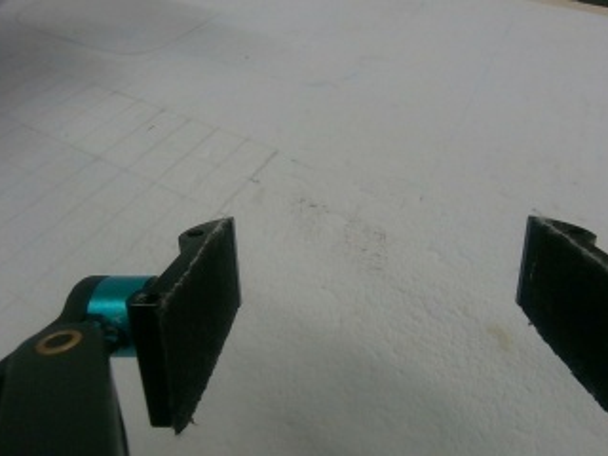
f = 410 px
Check whether the distance from the camera to the spot at pixel 339,293 exceeds 3 inches. (Y/N) Y
The spot at pixel 225,422 — depth? 5.1 inches
Can you tell if the spot at pixel 361,103 is closer to the camera than the spot at pixel 18,215? (Y/N) N
What's the camera's distance to the spot at pixel 542,407? 4.9 inches
What distance is there between the spot at pixel 361,103 and the spot at pixel 225,422? 7.1 inches
How far back from the lens is the spot at pixel 384,154? 8.2 inches
